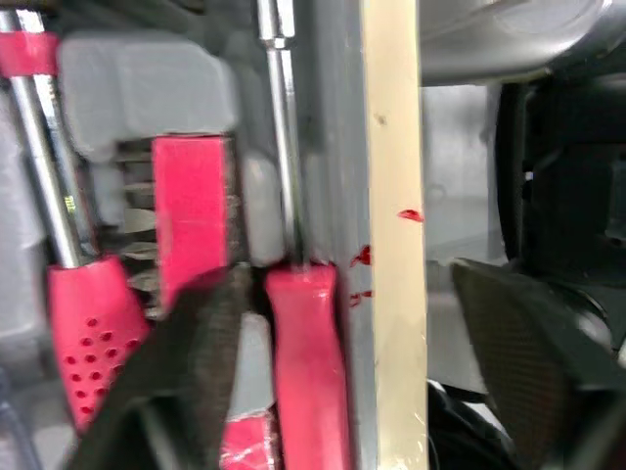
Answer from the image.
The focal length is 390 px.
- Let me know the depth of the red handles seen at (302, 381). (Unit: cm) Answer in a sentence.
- From where the picture was taken, the red handles seen at (302, 381) is about 10.9 centimetres away.
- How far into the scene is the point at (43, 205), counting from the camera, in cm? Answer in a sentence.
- Relative to the camera, the point at (43, 205) sits at a depth of 8.5 centimetres.
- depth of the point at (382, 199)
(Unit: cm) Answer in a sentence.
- Measured from the camera, the point at (382, 199) is 12.4 centimetres away.
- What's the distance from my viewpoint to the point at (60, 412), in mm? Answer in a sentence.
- The point at (60, 412) lies at roughly 99 millimetres from the camera.
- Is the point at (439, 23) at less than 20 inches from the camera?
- Yes
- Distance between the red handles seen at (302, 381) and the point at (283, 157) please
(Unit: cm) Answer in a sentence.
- The Euclidean distance from the red handles seen at (302, 381) to the point at (283, 157) measures 6.3 centimetres.
